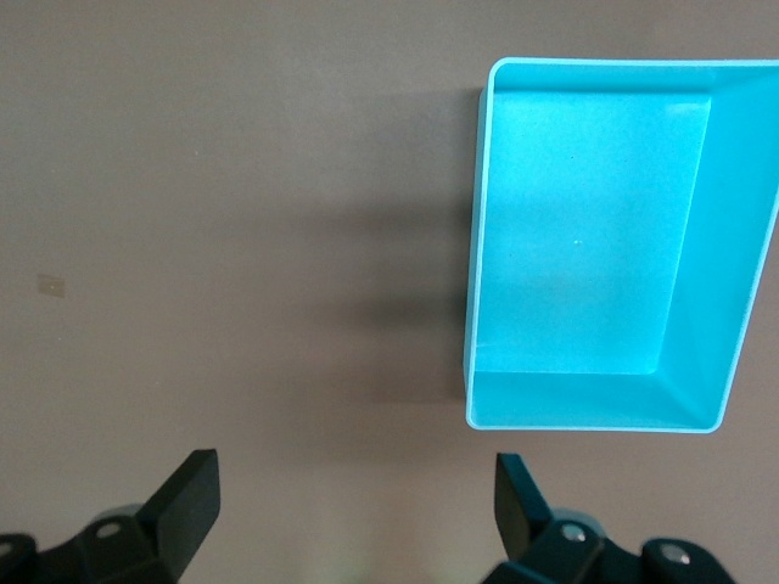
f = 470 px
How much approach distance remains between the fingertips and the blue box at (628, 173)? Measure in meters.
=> About 0.321 m.
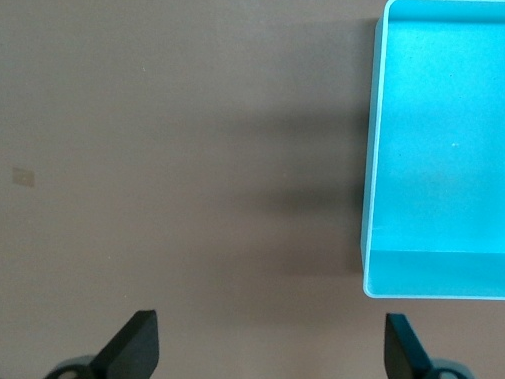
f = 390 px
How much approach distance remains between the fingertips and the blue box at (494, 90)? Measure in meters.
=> About 0.324 m.
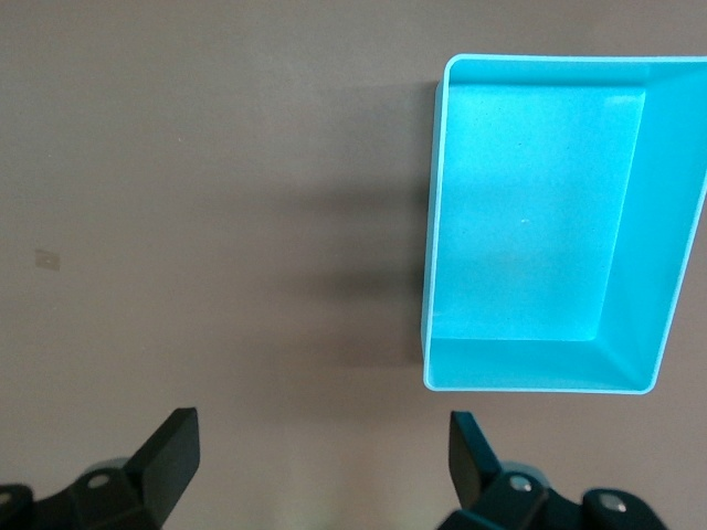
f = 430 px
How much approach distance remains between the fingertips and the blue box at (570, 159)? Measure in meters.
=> About 0.322 m.
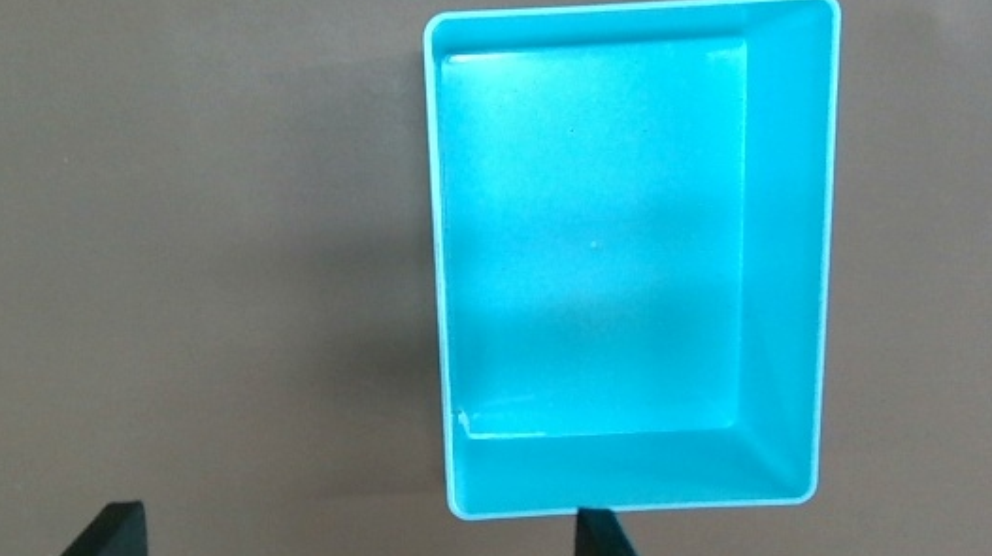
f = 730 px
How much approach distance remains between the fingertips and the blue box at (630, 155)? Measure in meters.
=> About 0.381 m.
